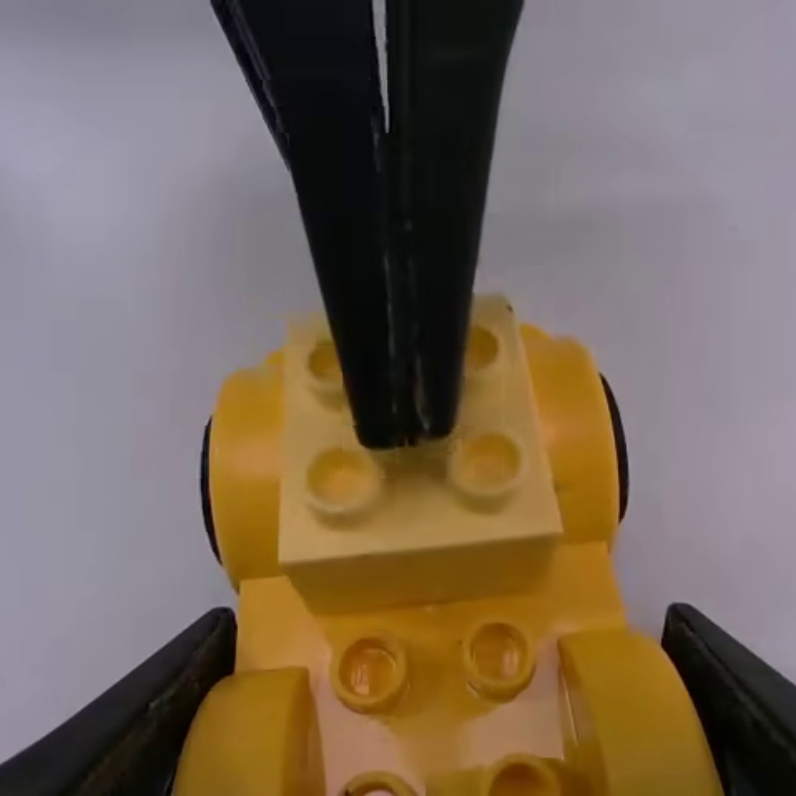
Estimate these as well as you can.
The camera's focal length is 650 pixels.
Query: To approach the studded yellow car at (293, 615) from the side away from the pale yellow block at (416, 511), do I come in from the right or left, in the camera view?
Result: left
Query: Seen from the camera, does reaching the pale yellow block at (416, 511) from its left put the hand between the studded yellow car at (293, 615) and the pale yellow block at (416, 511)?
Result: yes
